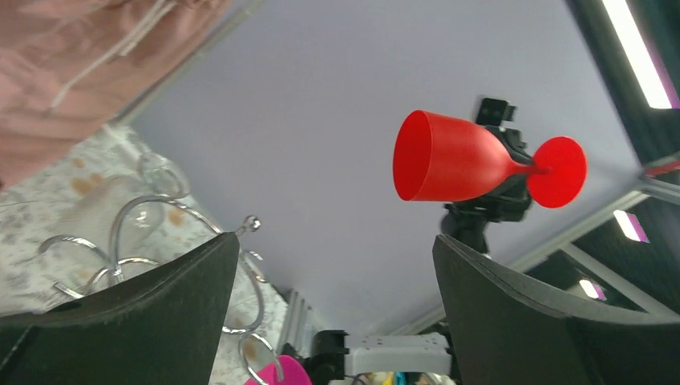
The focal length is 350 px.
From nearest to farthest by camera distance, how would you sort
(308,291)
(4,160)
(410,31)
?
(4,160) → (410,31) → (308,291)

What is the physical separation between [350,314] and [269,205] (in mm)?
394

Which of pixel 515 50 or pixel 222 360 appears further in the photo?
pixel 515 50

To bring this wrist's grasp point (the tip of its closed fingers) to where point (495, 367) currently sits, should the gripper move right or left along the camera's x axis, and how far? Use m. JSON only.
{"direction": "right", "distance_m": 0.043}

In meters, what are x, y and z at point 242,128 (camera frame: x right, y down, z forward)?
(-0.245, -0.166, 0.850)

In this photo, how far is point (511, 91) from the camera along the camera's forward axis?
2.674 ft

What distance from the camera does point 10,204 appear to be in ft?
1.446

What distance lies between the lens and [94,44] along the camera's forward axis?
0.388 meters

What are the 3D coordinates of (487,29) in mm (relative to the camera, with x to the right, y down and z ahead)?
(330, -377, 772)

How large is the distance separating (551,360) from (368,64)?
31.93 inches

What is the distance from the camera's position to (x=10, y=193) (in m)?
0.451

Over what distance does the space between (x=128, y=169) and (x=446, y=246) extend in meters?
0.723

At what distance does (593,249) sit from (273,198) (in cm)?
535.1

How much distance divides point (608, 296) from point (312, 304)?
15.903 feet

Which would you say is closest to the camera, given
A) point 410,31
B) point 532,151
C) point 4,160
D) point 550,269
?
point 4,160

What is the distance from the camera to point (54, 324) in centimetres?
5.4

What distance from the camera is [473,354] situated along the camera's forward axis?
106mm

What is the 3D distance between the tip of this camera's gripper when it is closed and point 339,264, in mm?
823

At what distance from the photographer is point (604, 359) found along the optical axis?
0.180 feet

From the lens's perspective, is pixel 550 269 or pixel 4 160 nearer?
pixel 4 160

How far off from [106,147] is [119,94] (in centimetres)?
17.3

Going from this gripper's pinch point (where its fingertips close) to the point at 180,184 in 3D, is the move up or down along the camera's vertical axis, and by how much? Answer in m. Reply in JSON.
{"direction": "up", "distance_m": 0.031}

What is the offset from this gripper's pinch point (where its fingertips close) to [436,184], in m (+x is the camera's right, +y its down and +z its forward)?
(0.083, -0.029, 0.145)

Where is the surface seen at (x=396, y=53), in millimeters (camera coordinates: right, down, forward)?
(126, -330, 793)

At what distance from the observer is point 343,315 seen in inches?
39.34

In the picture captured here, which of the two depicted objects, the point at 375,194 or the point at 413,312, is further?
the point at 413,312

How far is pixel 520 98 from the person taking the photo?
81.8 centimetres
